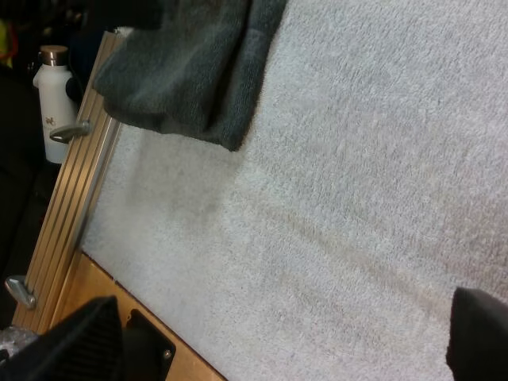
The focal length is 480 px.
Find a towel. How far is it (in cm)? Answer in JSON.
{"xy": [186, 78], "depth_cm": 46.0}
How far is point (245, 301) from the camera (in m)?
0.438
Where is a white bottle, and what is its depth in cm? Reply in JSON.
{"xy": [59, 110], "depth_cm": 87.2}
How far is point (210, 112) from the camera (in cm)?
45.4
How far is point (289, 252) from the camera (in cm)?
40.9
